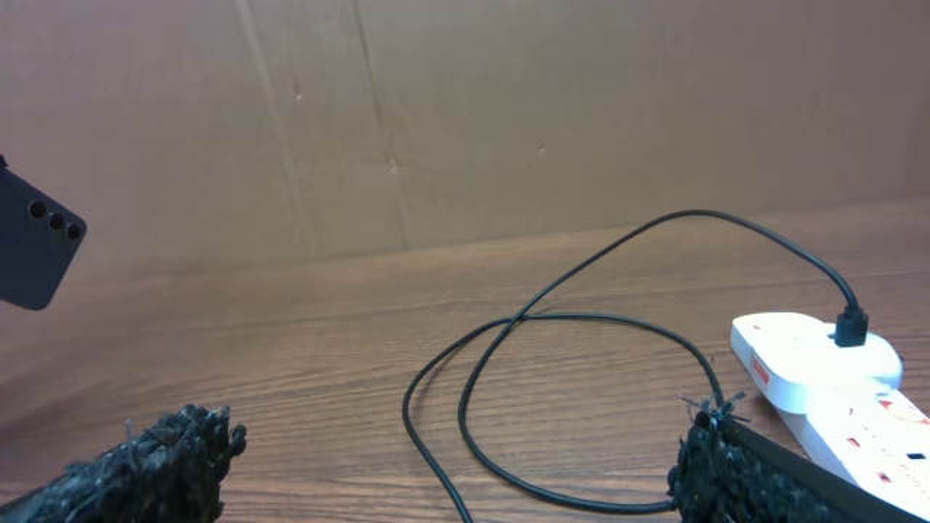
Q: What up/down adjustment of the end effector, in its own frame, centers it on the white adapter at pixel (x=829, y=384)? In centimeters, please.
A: Down by 10.1 cm.
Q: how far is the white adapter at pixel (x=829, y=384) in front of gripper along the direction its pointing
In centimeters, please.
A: About 13.9 cm.
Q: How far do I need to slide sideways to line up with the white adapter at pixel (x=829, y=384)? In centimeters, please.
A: Right by 20.5 cm.
